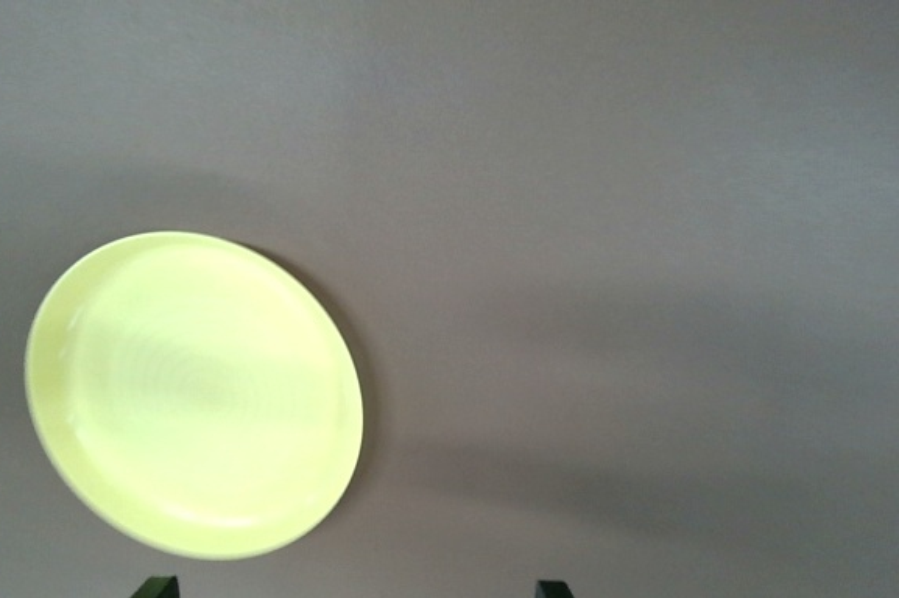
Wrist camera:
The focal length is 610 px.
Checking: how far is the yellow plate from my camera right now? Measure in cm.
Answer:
Maybe 32.9 cm.
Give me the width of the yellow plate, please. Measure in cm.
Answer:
I'd say 18.5 cm.
